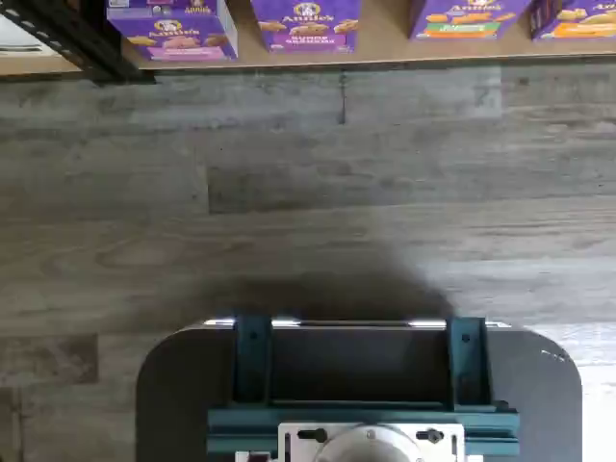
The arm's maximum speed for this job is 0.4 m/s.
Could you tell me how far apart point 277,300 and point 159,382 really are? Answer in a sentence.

The Euclidean distance from point 277,300 to point 159,382 measures 13.9 inches.

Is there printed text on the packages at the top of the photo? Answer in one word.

Yes

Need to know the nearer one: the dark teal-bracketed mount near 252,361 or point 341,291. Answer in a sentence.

Of the dark teal-bracketed mount near 252,361 and point 341,291, the shallower in depth is the dark teal-bracketed mount near 252,361.

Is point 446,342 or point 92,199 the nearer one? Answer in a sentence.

In the comparison between point 446,342 and point 92,199, the closer to the camera is point 446,342.

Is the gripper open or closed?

No gripper fingers can be seen in the photo, so it isn't possible to tell.

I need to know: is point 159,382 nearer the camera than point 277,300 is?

Yes.

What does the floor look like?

Grey-brown wood-look planks

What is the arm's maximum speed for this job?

The arm's maximum speed is 0.4 m/s.

